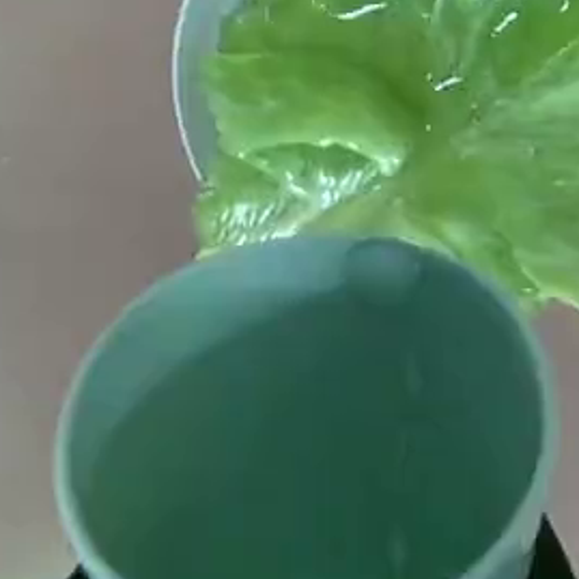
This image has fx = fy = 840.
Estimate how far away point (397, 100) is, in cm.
19.4
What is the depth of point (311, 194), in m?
0.21
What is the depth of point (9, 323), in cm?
39.7
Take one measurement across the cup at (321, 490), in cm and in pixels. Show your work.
Actual size ~ 6.4 cm
Edges: (57, 490), (545, 490)
Apparent size = 545 - 57 = 488 px
